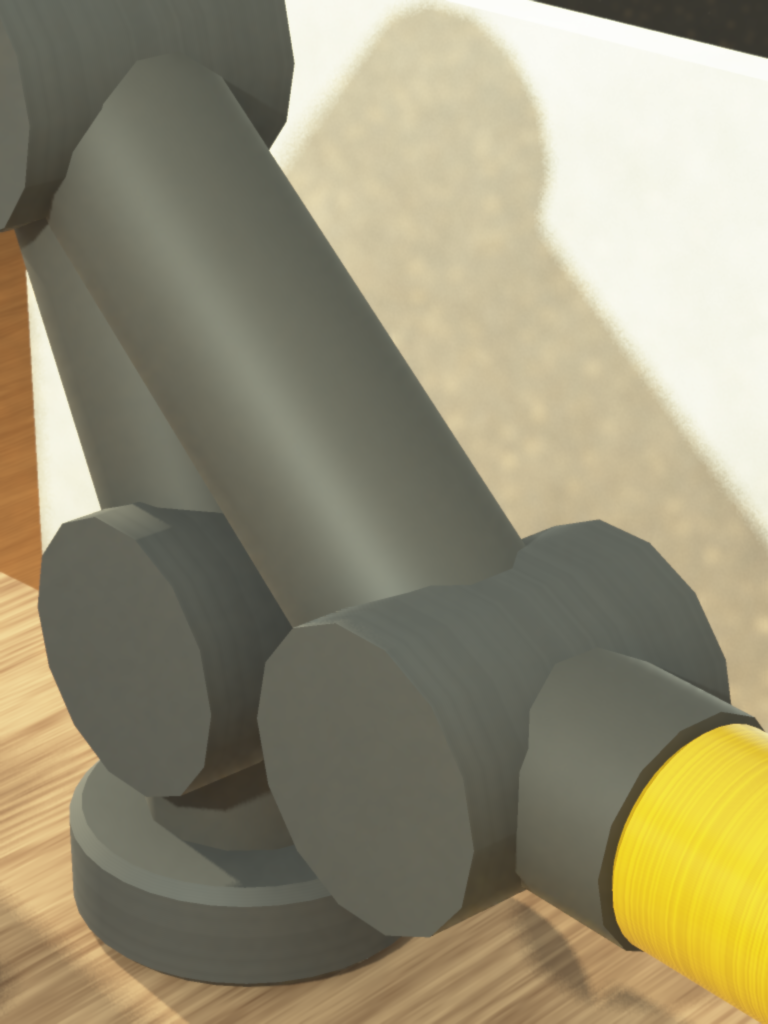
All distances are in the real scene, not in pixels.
(1) What's the straight distance from the spot at 465,187 over to the spot at 309,565? Tell me briefly.
Solution: About 12.1 inches, straight-line.
(2) Which lies at a shorter distance from the camera: the spot at 309,565 or the spot at 465,187? Tell me briefly.
Solution: The spot at 309,565, I think.
(3) Let me know the depth of the spot at 235,748. Answer in a sentence.
Solution: The camera is 30.5 inches from the spot at 235,748.
(4) what is distance of the spot at 135,807 to the camera
Tell me briefly.
Solution: Somewhere near 32.9 inches.
(5) What's the distance from my viewpoint to the spot at 318,412? Tell me briefly.
Solution: Approximately 28.5 inches.
